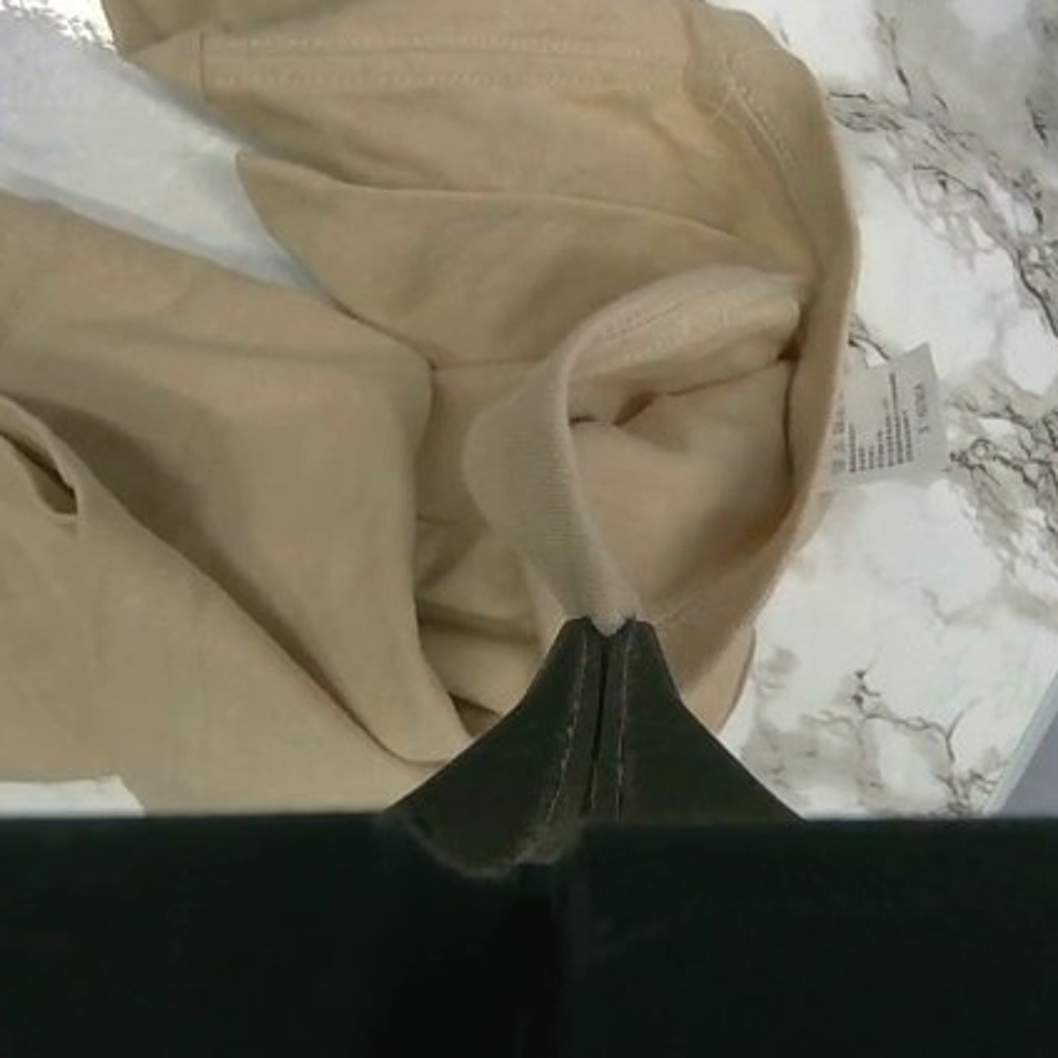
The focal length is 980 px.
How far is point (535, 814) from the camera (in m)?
0.079
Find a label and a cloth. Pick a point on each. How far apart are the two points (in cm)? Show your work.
Label: pixel (887, 435), depth ~ 31.2 cm
Cloth: pixel (205, 535), depth ~ 22.1 cm
Difference in the image plane ~ 17.9 cm
Depth difference = 31.2 - 22.1 = 9.1 cm
Straight-line distance = sqrt(difference in the image plane**2 + depth difference**2) = sqrt(17.9**2 + 9.1**2) = 20.1 cm
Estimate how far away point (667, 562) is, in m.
0.206
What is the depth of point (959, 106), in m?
0.312
